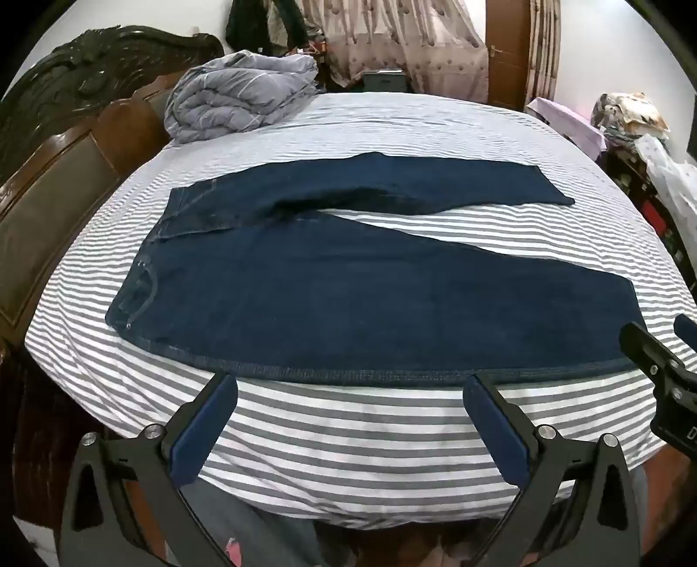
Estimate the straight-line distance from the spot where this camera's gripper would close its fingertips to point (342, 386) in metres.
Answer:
0.136

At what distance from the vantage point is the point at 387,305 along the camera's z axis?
0.304 m

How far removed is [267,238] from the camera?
375 millimetres

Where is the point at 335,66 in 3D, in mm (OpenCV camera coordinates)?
(-159, -2741, 2365)

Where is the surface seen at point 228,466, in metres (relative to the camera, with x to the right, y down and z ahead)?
(-0.120, 0.172, 0.208)

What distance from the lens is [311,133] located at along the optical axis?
2.247 ft

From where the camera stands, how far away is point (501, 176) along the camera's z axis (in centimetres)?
48.3

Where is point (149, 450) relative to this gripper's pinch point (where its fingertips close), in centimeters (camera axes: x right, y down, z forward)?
(-5.8, 1.1, -7.8)

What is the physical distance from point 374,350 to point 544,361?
20.2cm

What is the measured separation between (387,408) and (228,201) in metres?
0.417

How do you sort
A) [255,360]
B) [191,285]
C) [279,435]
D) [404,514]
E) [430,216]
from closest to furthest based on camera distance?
[404,514]
[279,435]
[255,360]
[191,285]
[430,216]

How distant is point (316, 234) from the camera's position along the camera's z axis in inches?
14.80

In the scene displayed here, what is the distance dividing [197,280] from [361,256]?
233 millimetres

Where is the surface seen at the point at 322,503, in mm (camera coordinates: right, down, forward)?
(-24, 191, 191)

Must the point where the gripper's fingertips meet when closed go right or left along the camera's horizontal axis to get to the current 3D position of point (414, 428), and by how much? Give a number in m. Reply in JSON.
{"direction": "right", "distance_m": 0.062}

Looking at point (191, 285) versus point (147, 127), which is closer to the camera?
point (191, 285)

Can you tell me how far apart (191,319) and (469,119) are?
1084 millimetres

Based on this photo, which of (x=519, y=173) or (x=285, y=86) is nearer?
(x=519, y=173)

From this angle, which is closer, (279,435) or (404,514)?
(404,514)

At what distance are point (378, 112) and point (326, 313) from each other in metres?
0.863

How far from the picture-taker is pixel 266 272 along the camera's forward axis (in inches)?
13.40

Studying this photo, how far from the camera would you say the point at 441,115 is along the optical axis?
2.615 feet

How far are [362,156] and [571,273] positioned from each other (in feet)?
1.507

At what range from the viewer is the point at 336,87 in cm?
260.5

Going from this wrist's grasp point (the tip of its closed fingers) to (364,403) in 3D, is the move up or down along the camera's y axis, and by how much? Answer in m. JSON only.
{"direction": "down", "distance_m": 0.070}

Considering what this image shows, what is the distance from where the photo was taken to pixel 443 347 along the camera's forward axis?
0.882 feet

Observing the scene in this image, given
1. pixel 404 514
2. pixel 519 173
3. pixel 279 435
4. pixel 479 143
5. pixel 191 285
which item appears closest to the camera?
pixel 404 514
